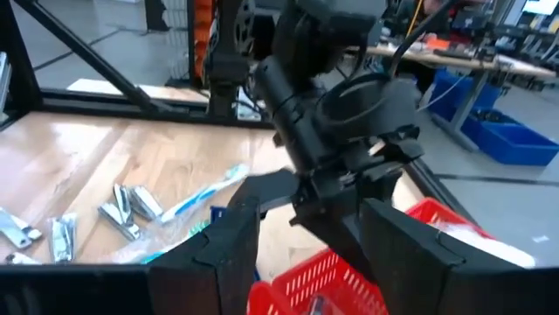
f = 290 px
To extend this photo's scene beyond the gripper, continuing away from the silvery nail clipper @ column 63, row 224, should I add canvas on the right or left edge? right
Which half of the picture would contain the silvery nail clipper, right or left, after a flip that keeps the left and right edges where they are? left
